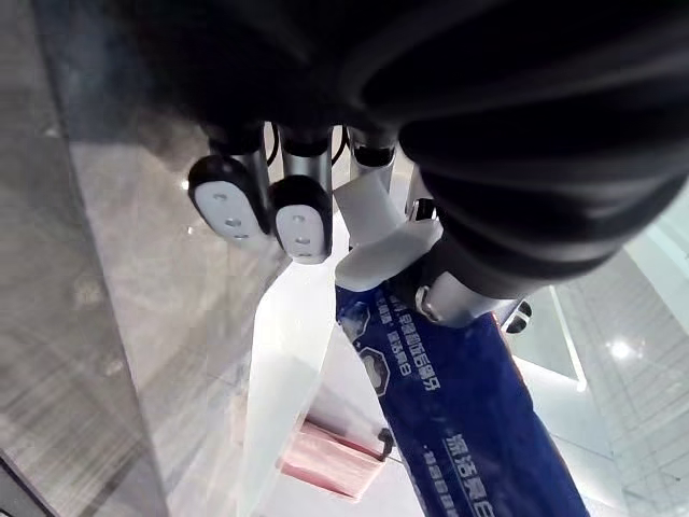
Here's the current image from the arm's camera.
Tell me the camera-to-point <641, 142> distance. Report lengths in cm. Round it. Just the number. 4
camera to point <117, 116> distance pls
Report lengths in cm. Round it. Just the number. 8
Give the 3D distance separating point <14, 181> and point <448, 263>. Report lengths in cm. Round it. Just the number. 10
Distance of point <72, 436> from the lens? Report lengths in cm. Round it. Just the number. 15
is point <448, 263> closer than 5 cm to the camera no
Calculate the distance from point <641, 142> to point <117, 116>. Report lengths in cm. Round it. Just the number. 10
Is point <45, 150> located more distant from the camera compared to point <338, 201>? no
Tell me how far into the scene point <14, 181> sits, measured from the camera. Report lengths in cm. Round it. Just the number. 7
